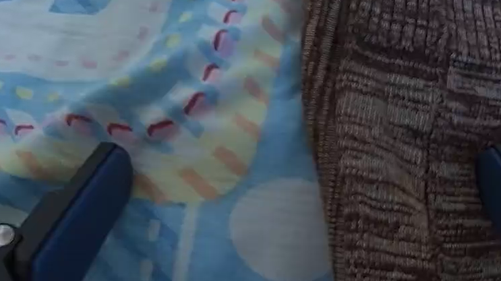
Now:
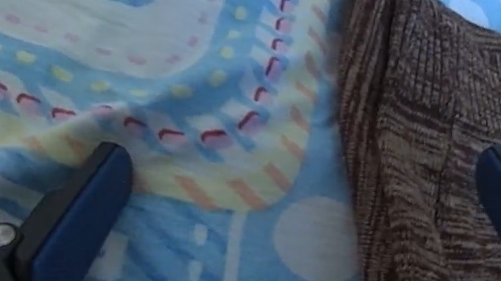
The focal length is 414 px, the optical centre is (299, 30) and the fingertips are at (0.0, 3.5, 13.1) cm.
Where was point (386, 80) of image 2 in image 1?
[346, 28]
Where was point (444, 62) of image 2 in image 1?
out of view
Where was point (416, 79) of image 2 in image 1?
[391, 19]
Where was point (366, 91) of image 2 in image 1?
[328, 46]
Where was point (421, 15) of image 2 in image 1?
out of view
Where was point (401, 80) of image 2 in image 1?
[365, 24]
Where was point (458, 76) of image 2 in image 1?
[454, 4]
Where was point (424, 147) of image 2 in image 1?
[406, 104]
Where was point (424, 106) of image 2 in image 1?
[404, 51]
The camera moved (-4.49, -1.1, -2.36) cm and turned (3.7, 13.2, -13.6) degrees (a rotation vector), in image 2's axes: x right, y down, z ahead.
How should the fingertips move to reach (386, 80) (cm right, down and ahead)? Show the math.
In image 1: (346, 28)
Lens distortion: small
Without the rotation = (346, 28) rotated by (-3.7, -13.2, 13.6) degrees = (247, 54)
Parallax in x = 247 - 386 = -139 px
Pixels from centre = 247 - 299 = -52 px
Depth = (focal length * move right - pixels from centre * move ahead) / parallax = (414 * (-4.49) - (-52) * (-2.36)) / (-139) = (-1858.86 - 122.72) / (-139) = -1981.58 / (-139) = 14.3 cm
Right of the camera = (x - centre x) * depth / focal length = (386 - 299) * 14.3 / 414 = 3.0 cm
Down from the camera = (y - centre y) * depth / focal length = (80 - 30) * 14.3 / 414 = 1.7 cm
Offset = (right, down, depth) - fingertips = (3.0, 1.7, 14.3) - (0.0, 3.5, 13.1) = (3.0, -1.8, 1.2) cm
Would closing now pinch that exact spot? no
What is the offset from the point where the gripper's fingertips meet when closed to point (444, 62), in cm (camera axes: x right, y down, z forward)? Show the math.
In image 1: out of view, so can't triangulate
Depth by eye ~ 16.5 cm
Right of the camera ~ 6.0 cm
Down from the camera ~ 1.3 cm
Offset = (right, down, depth) - fingertips = (6.0, 1.3, 16.5) - (0.0, 3.5, 13.1) = (6.0, -2.2, 3.4) cm
Would closing now pinch that exact spot? no
